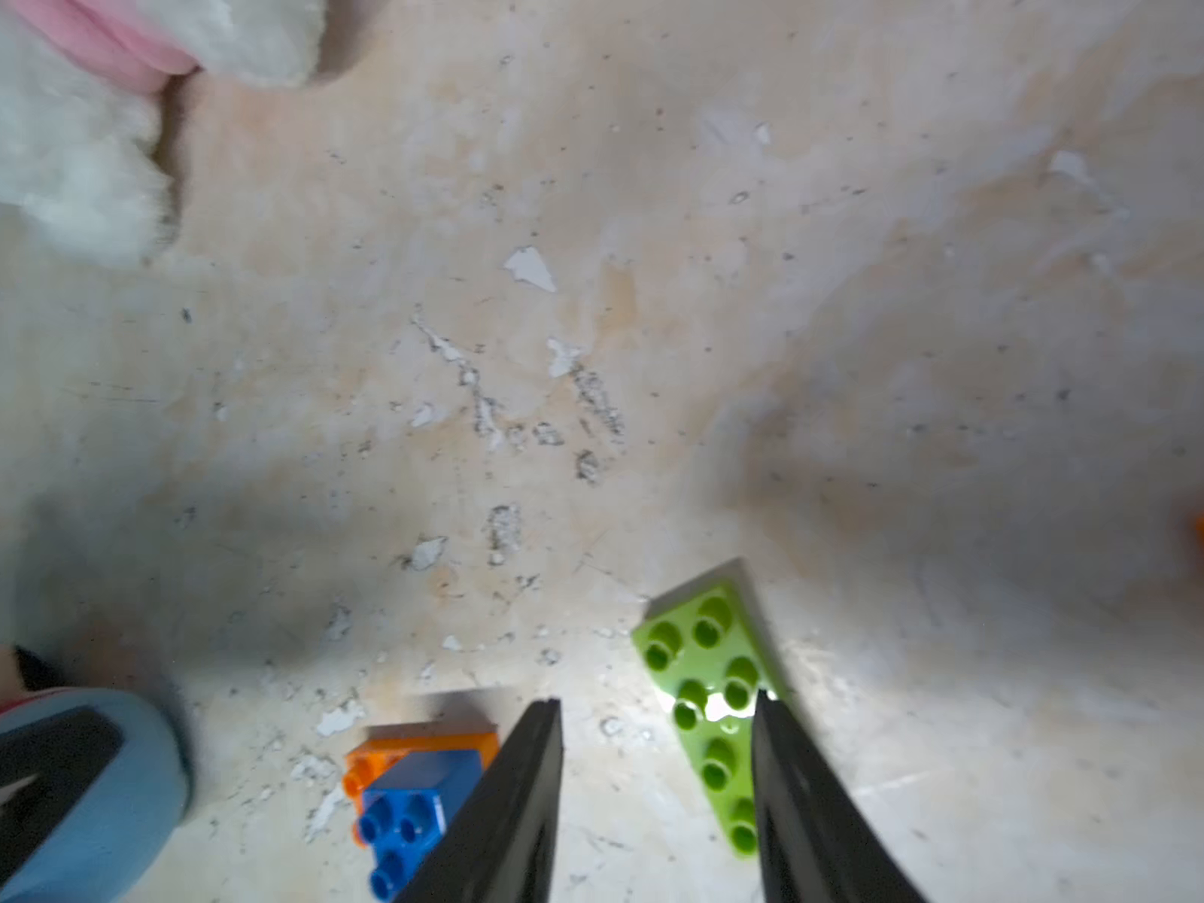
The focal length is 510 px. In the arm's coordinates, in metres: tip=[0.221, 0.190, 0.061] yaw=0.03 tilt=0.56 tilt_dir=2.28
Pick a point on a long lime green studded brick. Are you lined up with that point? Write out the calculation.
Long lime green studded brick: at (705, 663)
Going straight down, the gripper lands at: (700, 636)
Offset right in the picture: about 0.001 m
Offset up in the picture: about -0.007 m
Picture right, in the arm's axes = (cos(yaw), sin(yaw)) = (cos(0.03), sin(0.03)) = (1.000, 0.030)
Picture up, in the arm's axes = (-sin(yaw), cos(yaw)) = (-0.030, 1.000)
Move = offset right * picture right + offset up * picture up = 0.001 * (1.000, 0.030) + (-0.007) * (-0.030, 1.000) = (0.001, -0.007) m
New position = tip + move = (0.221, 0.190) + (0.001, -0.007) = (0.222, 0.183) m
Length of the move = sqrt(0.001^2 + (-0.007)^2) = 0.007 m
Lined up (within 0.02 m)? 0.007 < 0.02, so yes
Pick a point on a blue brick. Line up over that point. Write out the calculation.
Blue brick: at (415, 801)
Going straight down, the gripper lands at: (700, 636)
Offset right in the picture: about -0.077 m
Offset up in the picture: about -0.049 m
Picture right, in the arm's axes = (cos(yaw), sin(yaw)) = (cos(0.03), sin(0.03)) = (1.000, 0.030)
Picture up, in the arm's axes = (-sin(yaw), cos(yaw)) = (-0.030, 1.000)
Move = offset right * picture right + offset up * picture up = -0.077 * (1.000, 0.030) + (-0.049) * (-0.030, 1.000) = (-0.076, -0.051) m
New position = tip + move = (0.221, 0.190) + (-0.076, -0.051) = (0.145, 0.139) m
Length of the move = sqrt((-0.076)^2 + (-0.051)^2) = 0.092 m
Lined up before the move (within 0.02 m)? 0.092 >= 0.02, so no
